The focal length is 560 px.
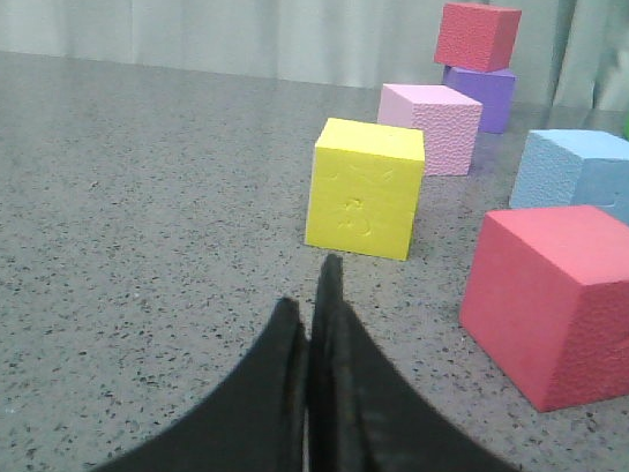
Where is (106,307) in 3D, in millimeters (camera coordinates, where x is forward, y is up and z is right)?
(260, -32, -94)

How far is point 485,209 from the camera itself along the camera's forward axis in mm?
404

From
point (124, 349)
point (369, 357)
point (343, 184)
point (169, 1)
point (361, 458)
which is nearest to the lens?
point (361, 458)

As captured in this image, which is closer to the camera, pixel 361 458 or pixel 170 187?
pixel 361 458

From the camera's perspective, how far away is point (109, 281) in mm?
279

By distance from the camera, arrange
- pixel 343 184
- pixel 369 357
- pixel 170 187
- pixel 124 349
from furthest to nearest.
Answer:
pixel 170 187 → pixel 343 184 → pixel 124 349 → pixel 369 357

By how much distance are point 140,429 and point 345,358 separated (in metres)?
0.133

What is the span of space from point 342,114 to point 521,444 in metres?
0.445

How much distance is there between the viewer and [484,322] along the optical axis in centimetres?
25.5

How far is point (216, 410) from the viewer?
0.252 ft

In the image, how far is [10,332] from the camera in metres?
0.239

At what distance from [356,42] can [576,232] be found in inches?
21.04

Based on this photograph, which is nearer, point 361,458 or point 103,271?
point 361,458

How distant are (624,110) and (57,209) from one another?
0.714m

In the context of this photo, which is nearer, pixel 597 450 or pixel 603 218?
pixel 597 450

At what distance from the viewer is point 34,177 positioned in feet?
1.246

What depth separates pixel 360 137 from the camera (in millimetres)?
321

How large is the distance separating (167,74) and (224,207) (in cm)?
38.7

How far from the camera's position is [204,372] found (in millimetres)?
228

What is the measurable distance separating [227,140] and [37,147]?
0.147 meters

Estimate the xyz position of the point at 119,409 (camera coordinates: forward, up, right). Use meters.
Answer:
(0.208, -0.062, -0.070)

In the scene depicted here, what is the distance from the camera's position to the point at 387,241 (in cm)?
32.1

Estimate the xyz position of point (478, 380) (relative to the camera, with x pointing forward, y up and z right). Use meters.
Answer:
(0.239, -0.060, 0.068)
